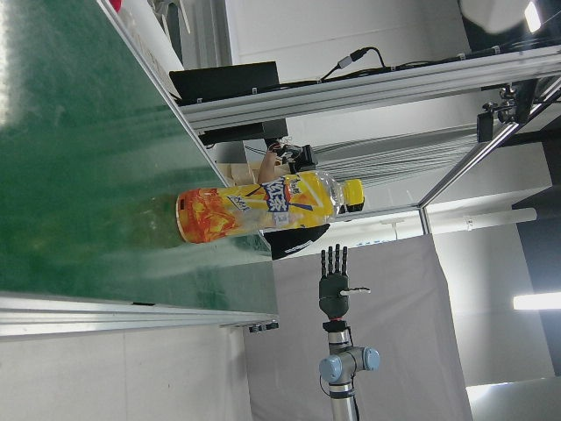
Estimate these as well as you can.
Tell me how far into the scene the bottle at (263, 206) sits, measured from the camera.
46.2 cm

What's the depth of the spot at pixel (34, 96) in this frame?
23.2 cm

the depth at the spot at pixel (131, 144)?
36.5 cm

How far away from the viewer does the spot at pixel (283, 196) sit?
46.0 cm

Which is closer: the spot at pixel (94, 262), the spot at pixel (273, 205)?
the spot at pixel (94, 262)

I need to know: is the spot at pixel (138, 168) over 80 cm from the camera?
no

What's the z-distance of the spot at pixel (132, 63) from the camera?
39.7 cm

